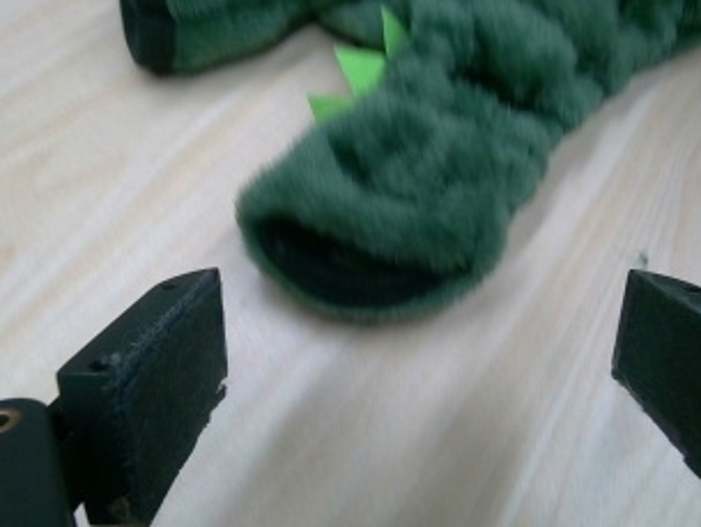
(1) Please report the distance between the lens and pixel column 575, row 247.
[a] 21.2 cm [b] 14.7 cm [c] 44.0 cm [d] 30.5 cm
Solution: b
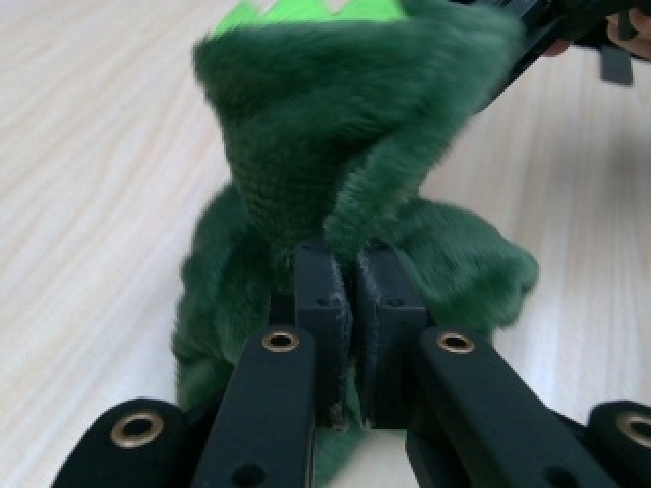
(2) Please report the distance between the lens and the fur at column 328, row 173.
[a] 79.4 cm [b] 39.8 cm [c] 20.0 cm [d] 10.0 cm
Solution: d
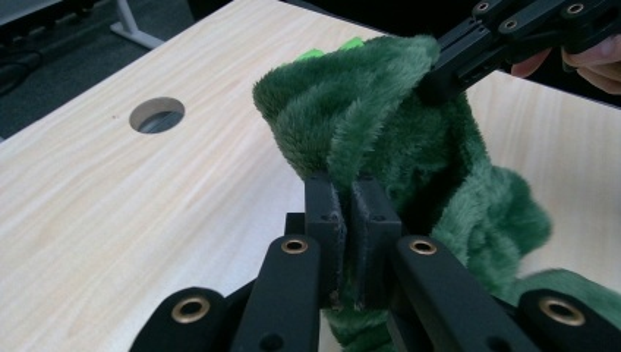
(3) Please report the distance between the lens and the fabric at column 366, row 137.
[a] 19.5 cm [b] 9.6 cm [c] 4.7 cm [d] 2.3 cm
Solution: b
